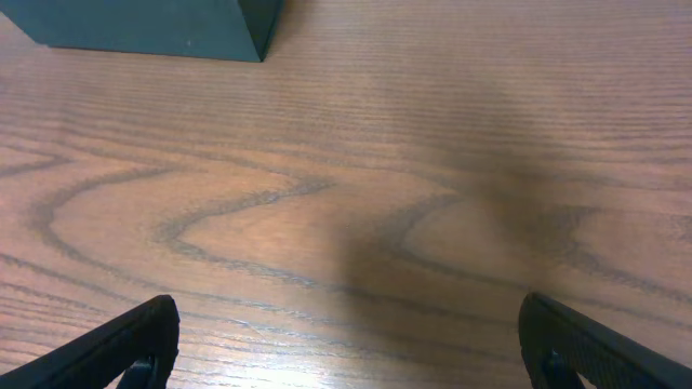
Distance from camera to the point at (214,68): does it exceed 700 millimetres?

no

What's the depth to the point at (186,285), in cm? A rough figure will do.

21

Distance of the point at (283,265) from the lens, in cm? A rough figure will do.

21

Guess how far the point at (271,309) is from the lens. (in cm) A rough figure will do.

20

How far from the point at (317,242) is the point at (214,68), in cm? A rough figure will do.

16

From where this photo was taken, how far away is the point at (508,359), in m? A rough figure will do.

0.18

